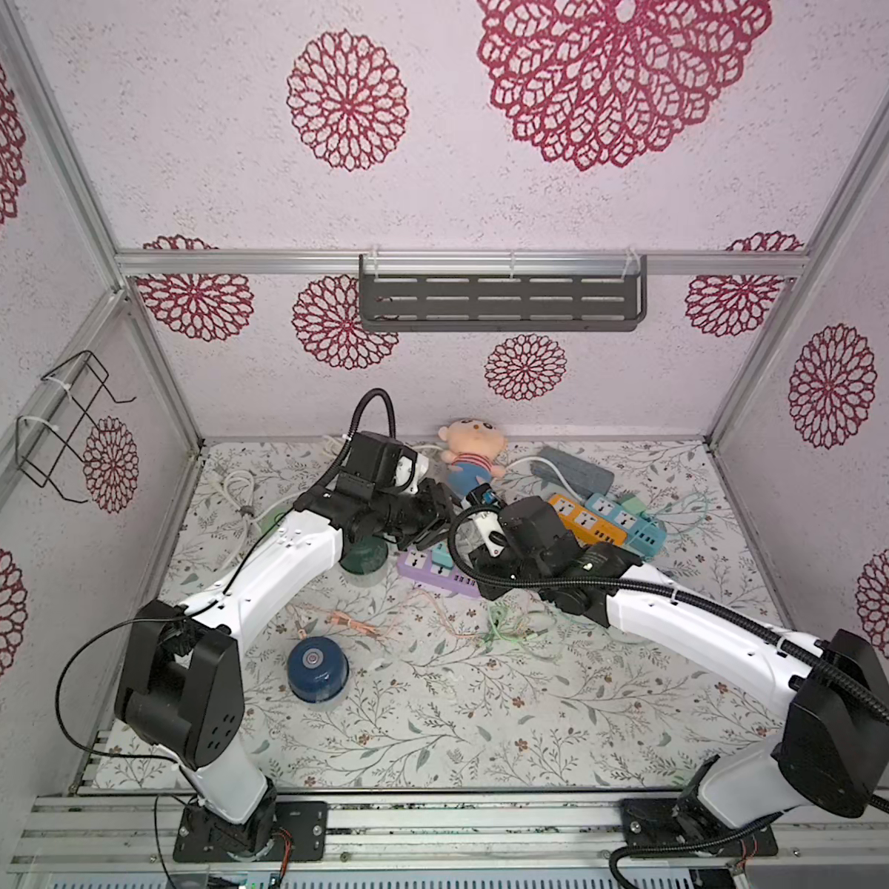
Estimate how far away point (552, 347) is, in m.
1.113
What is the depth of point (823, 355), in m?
0.960
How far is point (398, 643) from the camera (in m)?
0.939
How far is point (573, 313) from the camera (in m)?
0.954
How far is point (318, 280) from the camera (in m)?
0.992
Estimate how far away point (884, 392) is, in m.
0.832
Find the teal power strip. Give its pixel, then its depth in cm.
(646, 535), 104.3 cm
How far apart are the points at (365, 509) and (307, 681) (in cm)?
31.4
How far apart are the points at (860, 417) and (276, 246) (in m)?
0.991
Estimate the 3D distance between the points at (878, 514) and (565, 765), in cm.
61.2
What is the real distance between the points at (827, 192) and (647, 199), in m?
0.280
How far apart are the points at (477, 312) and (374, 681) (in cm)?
64.5
